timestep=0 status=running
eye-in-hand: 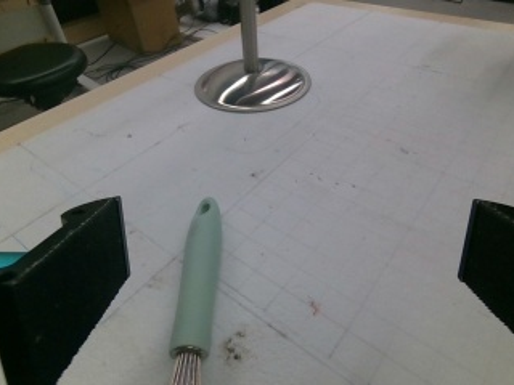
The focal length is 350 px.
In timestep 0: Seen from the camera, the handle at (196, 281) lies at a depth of 21.8 cm.
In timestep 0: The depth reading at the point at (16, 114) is 175.2 cm.
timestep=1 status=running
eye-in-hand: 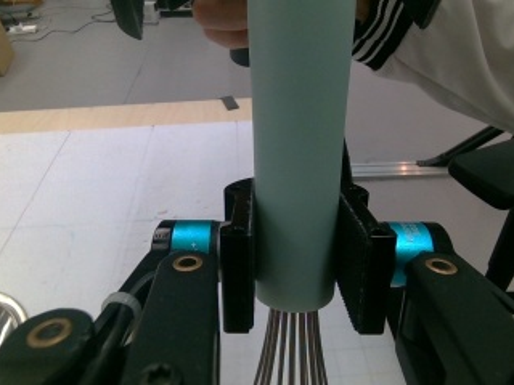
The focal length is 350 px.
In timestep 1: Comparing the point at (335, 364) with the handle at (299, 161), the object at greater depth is the point at (335, 364).
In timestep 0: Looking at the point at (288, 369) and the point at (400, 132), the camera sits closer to the point at (288, 369).
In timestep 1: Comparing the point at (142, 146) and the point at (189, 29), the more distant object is the point at (189, 29).
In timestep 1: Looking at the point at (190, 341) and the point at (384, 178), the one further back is the point at (384, 178).
